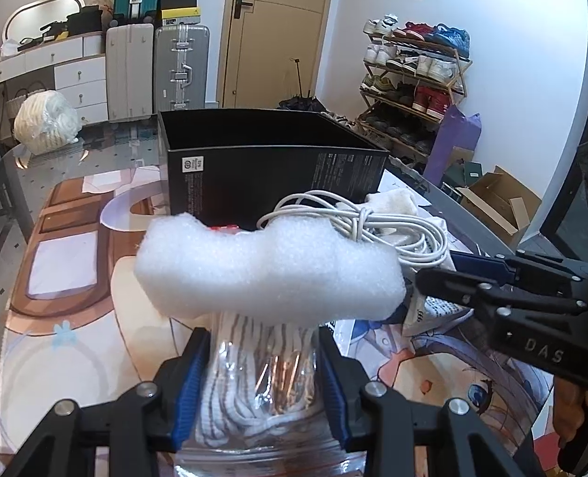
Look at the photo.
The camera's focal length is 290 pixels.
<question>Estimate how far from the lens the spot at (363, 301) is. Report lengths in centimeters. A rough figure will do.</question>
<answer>About 10 centimeters.</answer>
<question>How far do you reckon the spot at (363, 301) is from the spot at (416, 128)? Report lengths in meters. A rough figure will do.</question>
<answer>Looks like 1.77 meters.</answer>
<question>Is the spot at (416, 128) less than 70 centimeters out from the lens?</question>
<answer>no</answer>
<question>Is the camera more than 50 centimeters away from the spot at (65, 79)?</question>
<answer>yes</answer>
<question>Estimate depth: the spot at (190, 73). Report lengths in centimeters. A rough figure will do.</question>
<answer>Estimated at 151 centimeters.</answer>
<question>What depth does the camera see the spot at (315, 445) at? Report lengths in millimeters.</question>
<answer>Estimated at 91 millimeters.</answer>
